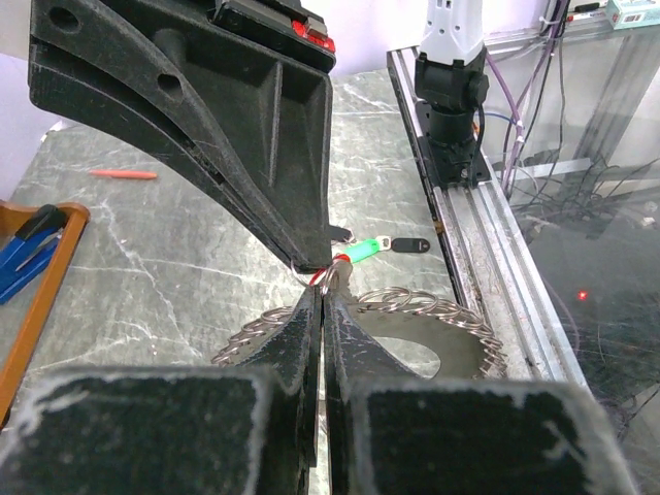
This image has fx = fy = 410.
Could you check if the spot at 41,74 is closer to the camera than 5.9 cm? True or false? False.
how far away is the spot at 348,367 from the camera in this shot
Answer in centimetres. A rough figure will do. 8 cm.
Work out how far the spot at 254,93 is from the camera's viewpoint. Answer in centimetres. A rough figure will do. Estimated at 15 cm.
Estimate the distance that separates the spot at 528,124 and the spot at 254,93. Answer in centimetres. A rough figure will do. Looks like 61 cm.
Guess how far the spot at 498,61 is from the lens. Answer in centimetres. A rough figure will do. Somewhere near 77 cm.
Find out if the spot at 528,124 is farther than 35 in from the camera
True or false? False.
